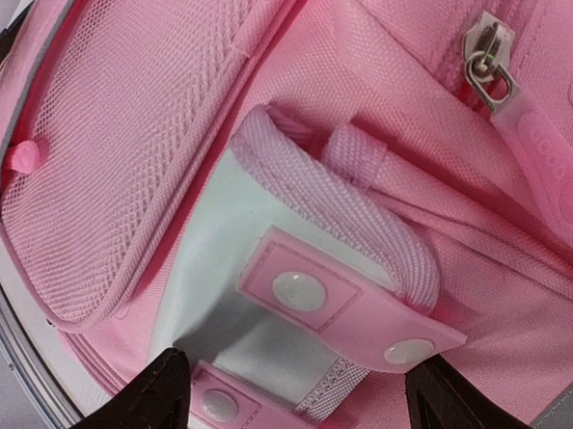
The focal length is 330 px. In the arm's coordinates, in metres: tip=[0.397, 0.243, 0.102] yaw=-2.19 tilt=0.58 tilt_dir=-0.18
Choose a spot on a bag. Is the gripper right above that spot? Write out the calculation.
Bag: at (315, 178)
Going straight down, the gripper lands at: (308, 364)
Error right in the image ≈ 0.006 m
Error up in the image ≈ 0.055 m
Image right, in the arm's axes = (cos(yaw), sin(yaw)) = (cos(-2.19), sin(-2.19)) = (-0.580, -0.814)
Image up, in the arm's axes = (-sin(yaw), cos(yaw)) = (0.814, -0.580)
Move = error right · image right + error up · image up = 0.006 · (-0.580, -0.814) + 0.055 · (0.814, -0.580) = (0.041, -0.037) m
New position = tip + move = (0.397, 0.243) + (0.041, -0.037) = (0.438, 0.206) m
Distance to move = √(0.041² + (-0.037)²) = 0.055 m
Lined up (within 0.02 m)? 0.055 ≥ 0.02, so no
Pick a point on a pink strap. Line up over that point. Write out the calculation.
Pink strap: at (305, 286)
Going straight down, the gripper lands at: (308, 364)
Error right in the image ≈ 0.003 m
Error up in the image ≈ 0.029 m
Image right, in the arm's axes = (cos(yaw), sin(yaw)) = (cos(-2.19), sin(-2.19)) = (-0.580, -0.814)
Image up, in the arm's axes = (-sin(yaw), cos(yaw)) = (0.814, -0.580)
Move = error right · image right + error up · image up = 0.003 · (-0.580, -0.814) + 0.029 · (0.814, -0.580) = (0.022, -0.019) m
New position = tip + move = (0.397, 0.243) + (0.022, -0.019) = (0.419, 0.224) m
Distance to move = √(0.022² + (-0.019)²) = 0.029 m
Lined up to begin with (within 0.02 m)? 0.029 ≥ 0.02, so no
